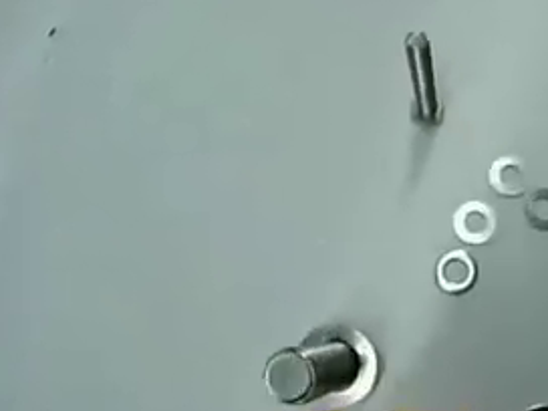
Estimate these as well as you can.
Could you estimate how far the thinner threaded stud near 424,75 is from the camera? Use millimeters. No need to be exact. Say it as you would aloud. one hundred sixty-five millimetres
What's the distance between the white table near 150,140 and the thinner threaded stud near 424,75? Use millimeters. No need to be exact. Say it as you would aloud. one hundred eighty millimetres
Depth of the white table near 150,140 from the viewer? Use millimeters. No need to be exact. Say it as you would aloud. two hundred seventy-two millimetres
